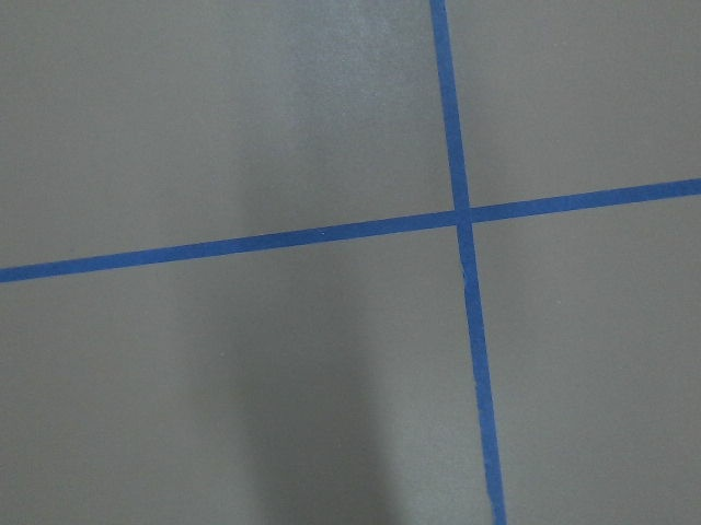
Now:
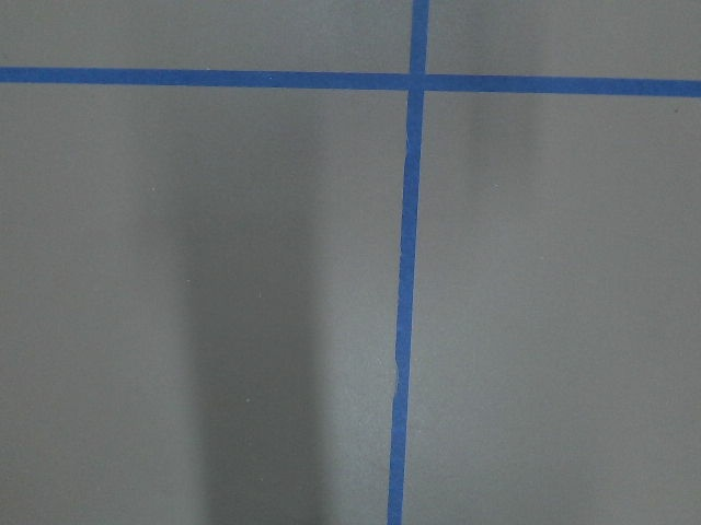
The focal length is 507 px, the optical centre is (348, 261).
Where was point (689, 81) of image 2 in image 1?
out of view
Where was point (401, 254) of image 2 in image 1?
[476, 384]
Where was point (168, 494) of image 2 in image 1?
out of view
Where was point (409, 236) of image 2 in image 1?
[481, 365]
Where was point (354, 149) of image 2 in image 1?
[413, 287]
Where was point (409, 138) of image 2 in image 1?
[464, 269]
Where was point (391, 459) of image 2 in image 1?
out of view
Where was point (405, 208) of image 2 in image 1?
[473, 337]
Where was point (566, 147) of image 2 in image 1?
[621, 255]
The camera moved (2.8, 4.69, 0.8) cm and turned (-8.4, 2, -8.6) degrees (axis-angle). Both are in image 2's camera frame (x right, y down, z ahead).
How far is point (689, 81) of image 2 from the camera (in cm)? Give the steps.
Same point in image 1: out of view, so can't triangulate
Depth by eye ≈ 31.5 cm
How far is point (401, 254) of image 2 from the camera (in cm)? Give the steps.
Same point in image 1: (476, 384)
Lens distortion: small
Corrected for the turn = (476, 384) rotated by (8.4, -2, 8.6) degrees = (441, 323)
Disparity in y = 323 − 254 = 69 px
Pixels from centre = 323 − 261 = 62 px
Depth = (focal length × move down − pixels from centre × move ahead) / disparity = (507 × 4.69 − 62 × 0.8) / 69 = (2377.83 − 49.6) / 69 = 2328.23 / 69 = 33.7 cm
